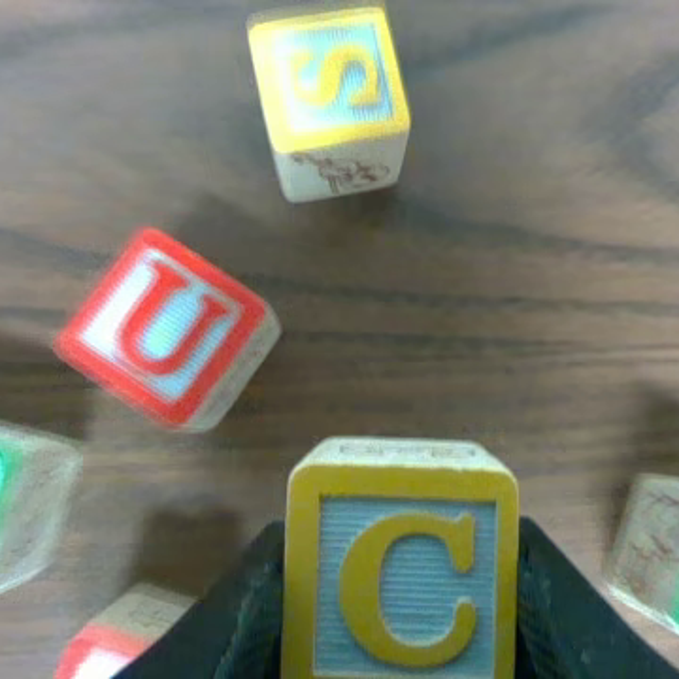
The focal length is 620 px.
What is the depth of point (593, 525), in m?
0.15
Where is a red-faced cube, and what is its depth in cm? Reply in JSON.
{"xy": [172, 332], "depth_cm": 12.0}
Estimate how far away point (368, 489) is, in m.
0.08
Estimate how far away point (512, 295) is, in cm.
15.8
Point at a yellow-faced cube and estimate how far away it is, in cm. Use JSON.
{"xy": [329, 74], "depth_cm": 13.0}
